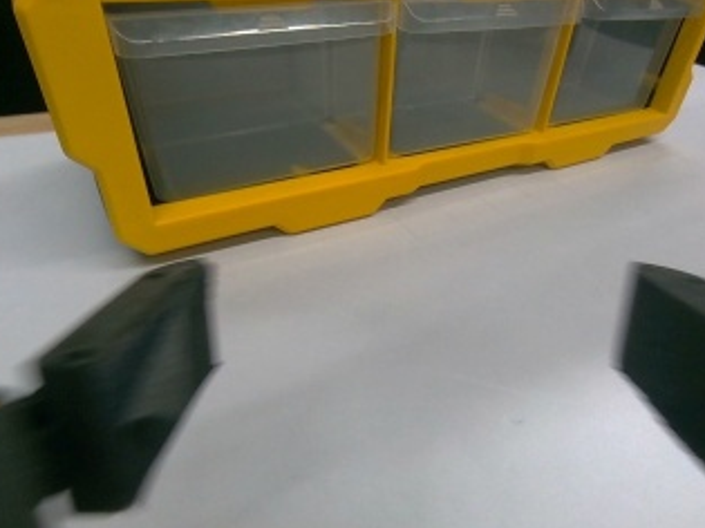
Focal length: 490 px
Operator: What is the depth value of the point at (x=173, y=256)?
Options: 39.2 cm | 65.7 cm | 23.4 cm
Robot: 23.4 cm
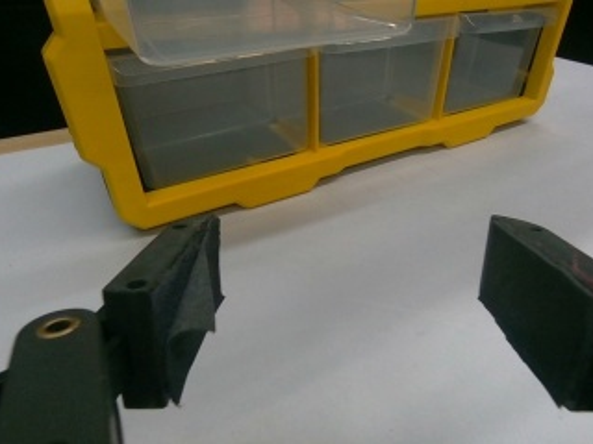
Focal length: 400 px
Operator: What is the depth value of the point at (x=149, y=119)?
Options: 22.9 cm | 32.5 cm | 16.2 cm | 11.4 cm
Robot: 22.9 cm
